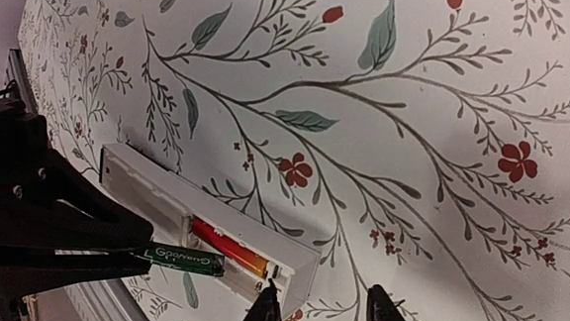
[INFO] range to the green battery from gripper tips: 6.8 cm
